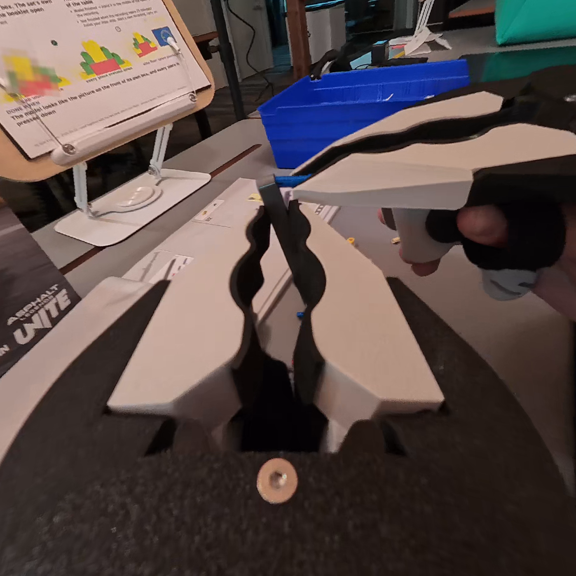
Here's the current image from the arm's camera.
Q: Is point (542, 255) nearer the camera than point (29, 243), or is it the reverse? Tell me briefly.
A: Should be point (542, 255).
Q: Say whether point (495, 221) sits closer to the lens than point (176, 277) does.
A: nope
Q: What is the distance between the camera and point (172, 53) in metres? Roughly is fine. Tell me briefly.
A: Estimated at 0.44 metres.
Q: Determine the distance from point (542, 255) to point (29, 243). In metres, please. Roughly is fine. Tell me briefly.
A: About 0.38 metres, straight-line.
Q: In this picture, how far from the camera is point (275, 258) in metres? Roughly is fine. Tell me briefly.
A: Roughly 0.36 metres from the viewpoint.
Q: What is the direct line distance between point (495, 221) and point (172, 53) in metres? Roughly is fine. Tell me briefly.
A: roughly 0.52 metres
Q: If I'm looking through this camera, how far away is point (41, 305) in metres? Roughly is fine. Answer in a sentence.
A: I'd say 0.32 metres.
